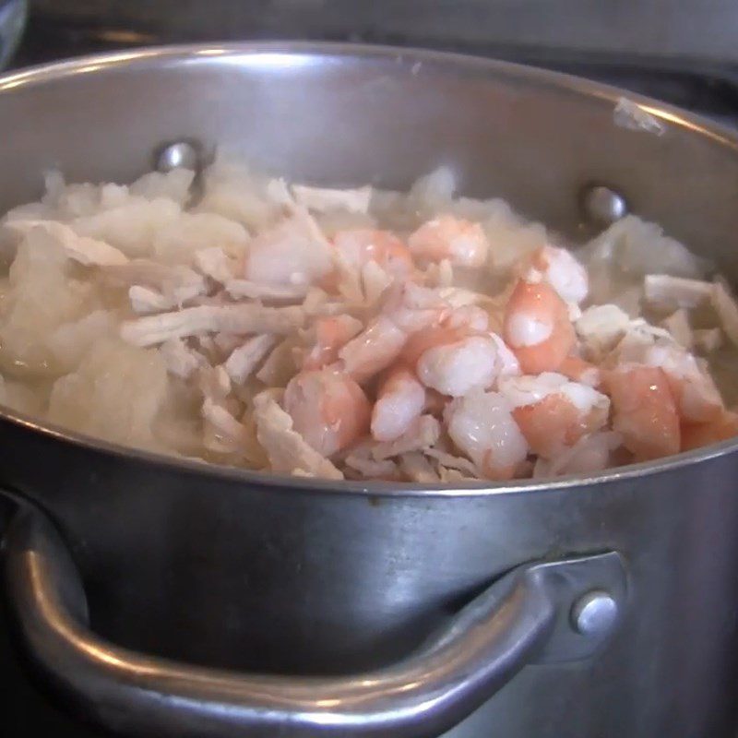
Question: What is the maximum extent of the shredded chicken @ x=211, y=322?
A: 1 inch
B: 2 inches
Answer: B

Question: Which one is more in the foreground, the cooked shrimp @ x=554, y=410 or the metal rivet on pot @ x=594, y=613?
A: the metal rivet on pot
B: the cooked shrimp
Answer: A

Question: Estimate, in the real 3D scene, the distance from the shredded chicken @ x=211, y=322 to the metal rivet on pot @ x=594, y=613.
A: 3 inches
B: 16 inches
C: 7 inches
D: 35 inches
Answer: C

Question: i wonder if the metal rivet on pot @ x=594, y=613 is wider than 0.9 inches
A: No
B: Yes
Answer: A

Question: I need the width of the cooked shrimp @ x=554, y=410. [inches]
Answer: 1 inch

